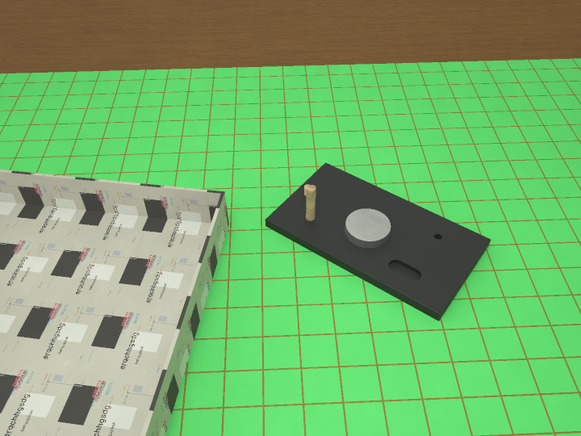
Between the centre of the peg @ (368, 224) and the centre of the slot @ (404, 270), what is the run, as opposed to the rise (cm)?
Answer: 5
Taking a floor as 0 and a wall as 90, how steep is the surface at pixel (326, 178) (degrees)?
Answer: 0
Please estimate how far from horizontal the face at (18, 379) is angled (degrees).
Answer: 0
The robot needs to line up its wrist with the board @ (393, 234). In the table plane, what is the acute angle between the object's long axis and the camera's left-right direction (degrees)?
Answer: 36
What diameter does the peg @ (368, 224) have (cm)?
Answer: 4
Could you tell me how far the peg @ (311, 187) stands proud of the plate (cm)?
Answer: 3
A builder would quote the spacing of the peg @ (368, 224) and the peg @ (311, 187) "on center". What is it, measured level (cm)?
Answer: 5
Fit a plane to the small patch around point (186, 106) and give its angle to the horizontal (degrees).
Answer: 0
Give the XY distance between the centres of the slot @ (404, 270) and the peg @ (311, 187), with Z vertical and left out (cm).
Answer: 9
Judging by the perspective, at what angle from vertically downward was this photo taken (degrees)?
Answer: 44
